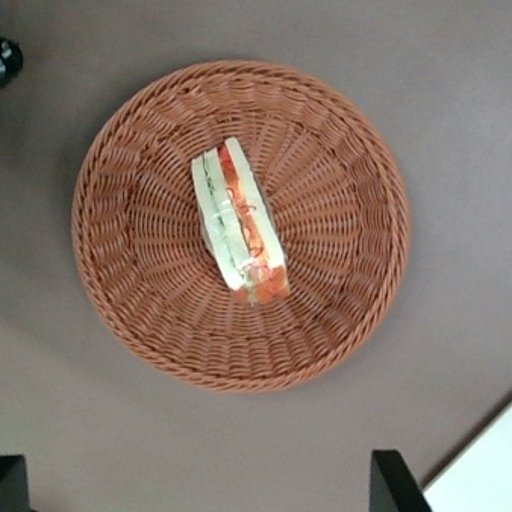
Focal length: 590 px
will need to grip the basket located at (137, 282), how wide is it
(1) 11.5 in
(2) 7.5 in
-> 1
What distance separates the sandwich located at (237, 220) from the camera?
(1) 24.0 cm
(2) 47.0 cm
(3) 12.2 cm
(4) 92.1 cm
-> 2
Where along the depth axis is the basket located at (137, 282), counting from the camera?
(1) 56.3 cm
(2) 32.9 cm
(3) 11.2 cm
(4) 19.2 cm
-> 1
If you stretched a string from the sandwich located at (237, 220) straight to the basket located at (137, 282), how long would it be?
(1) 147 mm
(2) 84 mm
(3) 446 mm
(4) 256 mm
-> 1
